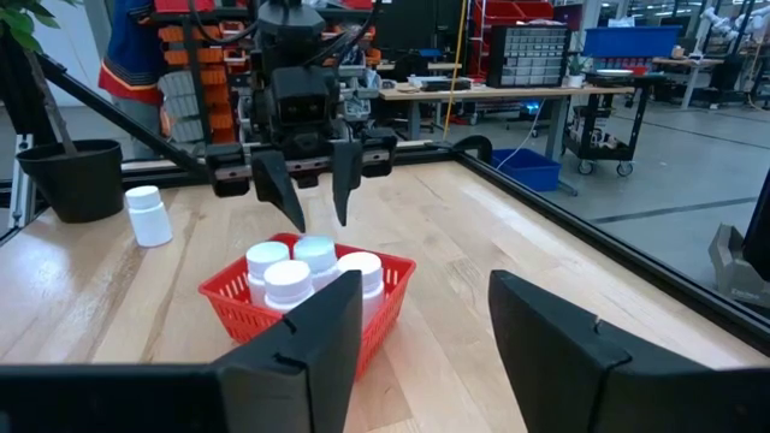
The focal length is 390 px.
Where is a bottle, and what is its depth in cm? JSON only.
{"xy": [148, 215], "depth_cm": 46.6}
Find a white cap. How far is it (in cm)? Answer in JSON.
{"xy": [314, 251], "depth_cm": 33.5}
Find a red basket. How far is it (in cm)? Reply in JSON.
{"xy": [247, 319], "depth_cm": 30.2}
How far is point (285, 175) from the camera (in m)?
0.344
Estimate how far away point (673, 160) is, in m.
3.531
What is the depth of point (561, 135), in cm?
297.3
